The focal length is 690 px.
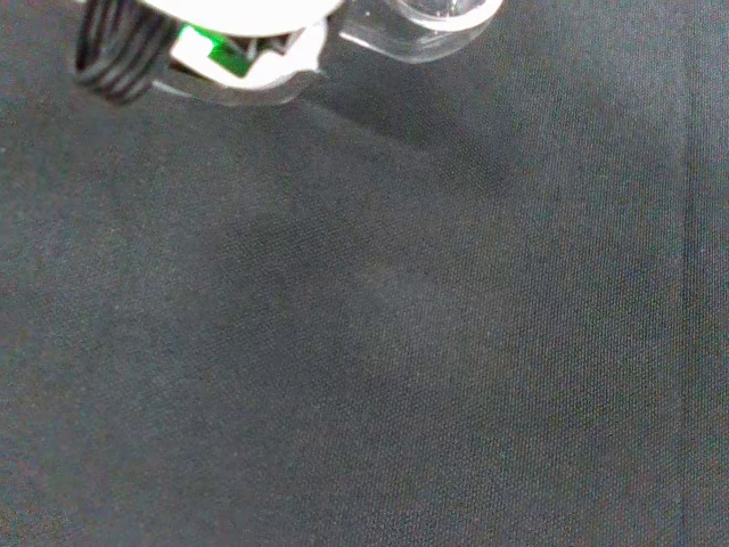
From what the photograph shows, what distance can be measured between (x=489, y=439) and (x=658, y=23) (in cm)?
12.4

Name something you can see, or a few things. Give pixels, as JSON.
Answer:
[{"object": "clear weighing funnel", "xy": [422, 25]}]

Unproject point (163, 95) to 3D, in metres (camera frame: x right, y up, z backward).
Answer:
(-0.045, 0.040, -0.155)

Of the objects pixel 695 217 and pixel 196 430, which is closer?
pixel 196 430

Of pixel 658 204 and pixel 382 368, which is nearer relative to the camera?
pixel 382 368

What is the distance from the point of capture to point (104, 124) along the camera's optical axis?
150 mm

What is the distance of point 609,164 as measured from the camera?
0.562 ft

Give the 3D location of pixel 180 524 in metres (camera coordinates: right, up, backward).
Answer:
(-0.034, -0.046, -0.128)

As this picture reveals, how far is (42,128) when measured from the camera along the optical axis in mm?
147

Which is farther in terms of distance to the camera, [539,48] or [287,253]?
[539,48]

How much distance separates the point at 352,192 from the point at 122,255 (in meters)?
0.051

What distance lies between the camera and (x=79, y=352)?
0.134 meters

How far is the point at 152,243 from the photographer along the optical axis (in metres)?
0.144

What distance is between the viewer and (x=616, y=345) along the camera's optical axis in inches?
6.15

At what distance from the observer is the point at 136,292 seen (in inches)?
5.51

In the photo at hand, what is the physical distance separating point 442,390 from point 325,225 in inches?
1.72

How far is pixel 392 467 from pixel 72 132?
0.096 m

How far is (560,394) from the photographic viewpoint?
0.491 feet
